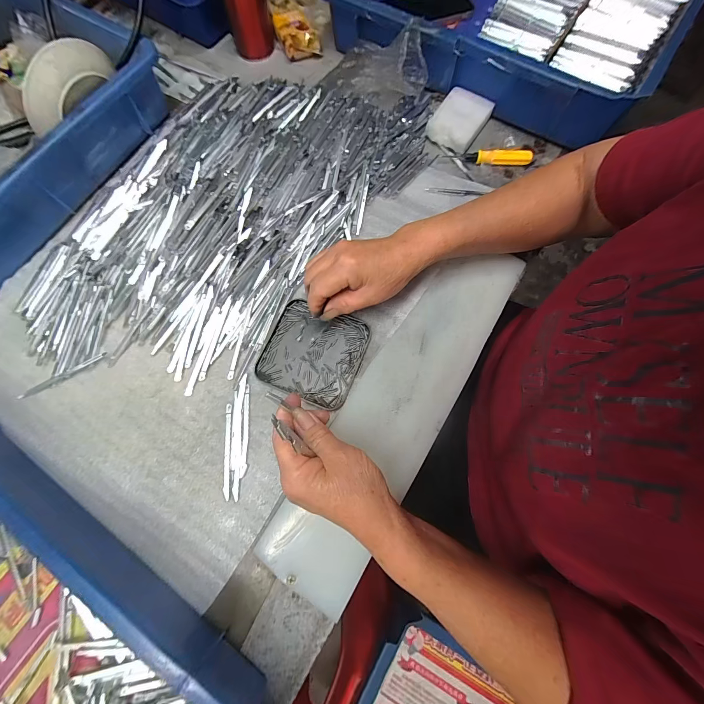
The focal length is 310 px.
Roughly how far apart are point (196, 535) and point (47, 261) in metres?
0.345

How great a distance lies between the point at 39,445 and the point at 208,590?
8.40 inches

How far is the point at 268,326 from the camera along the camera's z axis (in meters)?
0.343

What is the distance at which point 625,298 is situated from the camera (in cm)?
21.1

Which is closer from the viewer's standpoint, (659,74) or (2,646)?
(2,646)

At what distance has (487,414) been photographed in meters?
0.337

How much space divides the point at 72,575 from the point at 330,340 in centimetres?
27.1

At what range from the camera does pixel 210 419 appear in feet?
1.049

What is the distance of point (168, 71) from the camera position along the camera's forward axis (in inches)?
17.64

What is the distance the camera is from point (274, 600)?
0.899 ft

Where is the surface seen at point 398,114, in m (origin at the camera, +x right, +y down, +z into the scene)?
(0.062, -0.313, 0.410)

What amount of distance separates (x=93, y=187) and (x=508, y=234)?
49.8cm

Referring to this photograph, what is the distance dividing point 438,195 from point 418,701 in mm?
617

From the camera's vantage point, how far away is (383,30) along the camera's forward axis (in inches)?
15.81

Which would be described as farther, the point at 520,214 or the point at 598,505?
the point at 520,214

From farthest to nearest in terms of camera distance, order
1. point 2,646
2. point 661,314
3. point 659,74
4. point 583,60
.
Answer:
point 583,60, point 659,74, point 2,646, point 661,314

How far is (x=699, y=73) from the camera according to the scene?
1031mm

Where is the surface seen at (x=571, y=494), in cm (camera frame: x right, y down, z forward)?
(14.8, 9.6, 21.0)

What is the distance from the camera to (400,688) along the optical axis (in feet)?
1.240

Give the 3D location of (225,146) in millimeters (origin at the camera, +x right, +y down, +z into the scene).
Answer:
(-148, -242, 366)

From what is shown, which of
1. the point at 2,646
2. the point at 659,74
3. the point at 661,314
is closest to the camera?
the point at 661,314

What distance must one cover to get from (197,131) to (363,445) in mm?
422

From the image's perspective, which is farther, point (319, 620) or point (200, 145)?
point (200, 145)
